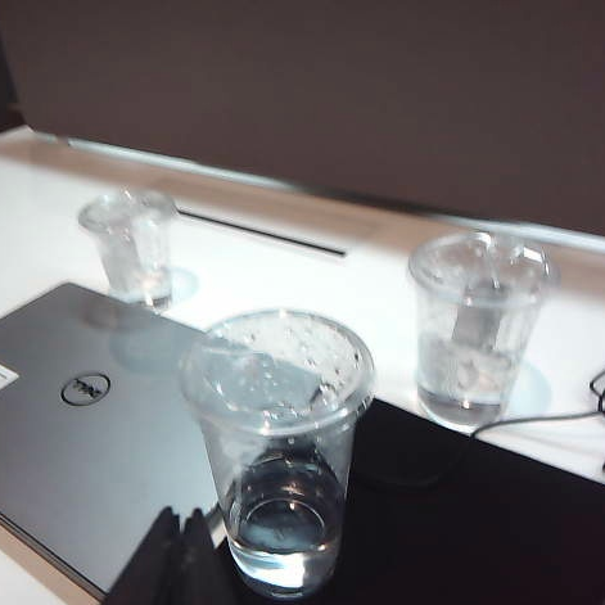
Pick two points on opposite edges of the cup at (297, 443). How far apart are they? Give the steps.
Real size ≈ 15.0 cm
Edges: (258, 312), (334, 565)
Size in pixels = √((334 - 258)² + (565 - 312)²) = 264 px
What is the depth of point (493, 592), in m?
0.328
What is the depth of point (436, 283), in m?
0.389
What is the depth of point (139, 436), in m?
0.431
